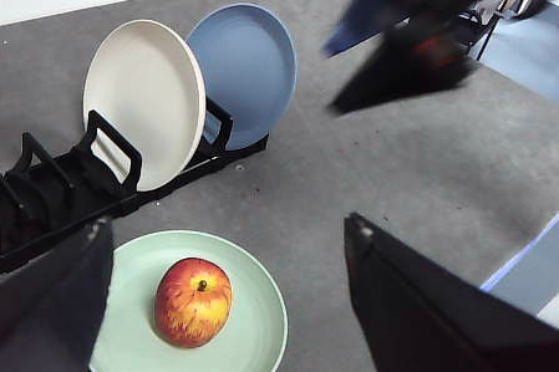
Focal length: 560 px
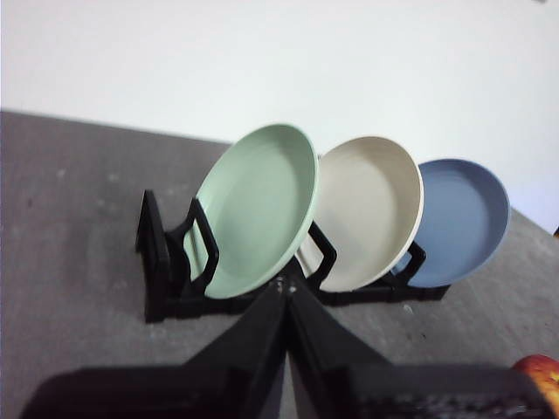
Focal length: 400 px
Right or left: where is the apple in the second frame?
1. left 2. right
2.

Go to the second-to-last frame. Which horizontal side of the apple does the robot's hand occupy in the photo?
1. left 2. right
2.

